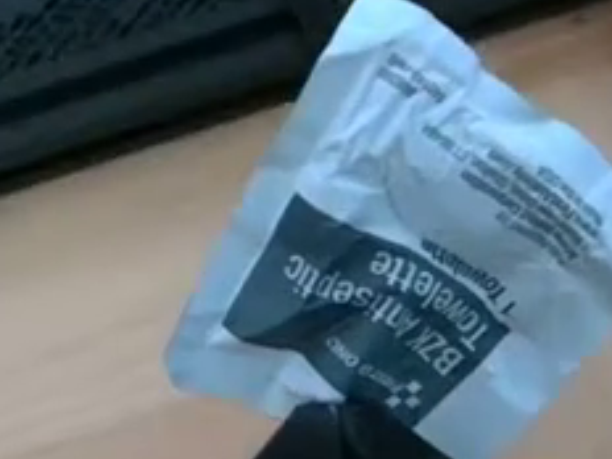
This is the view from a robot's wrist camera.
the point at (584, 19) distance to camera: 23.2 cm.
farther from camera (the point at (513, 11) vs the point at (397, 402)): The point at (513, 11).
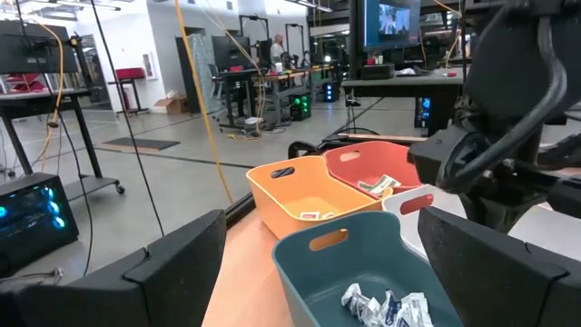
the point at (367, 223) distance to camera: 32.7 cm.
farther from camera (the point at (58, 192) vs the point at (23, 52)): The point at (58, 192).
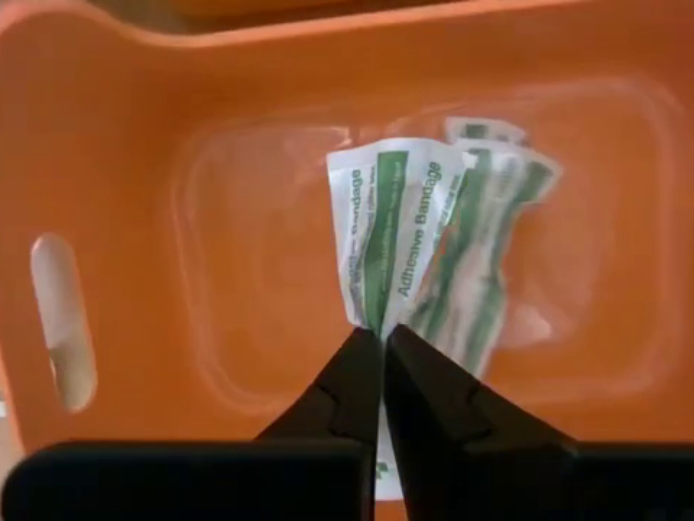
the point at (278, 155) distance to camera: 16.4 cm.
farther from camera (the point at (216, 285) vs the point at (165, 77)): The point at (216, 285).
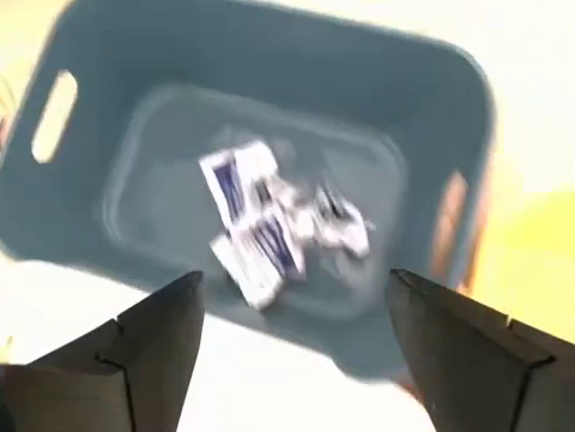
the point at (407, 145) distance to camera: 23.3 cm.
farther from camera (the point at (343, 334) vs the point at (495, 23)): The point at (495, 23).
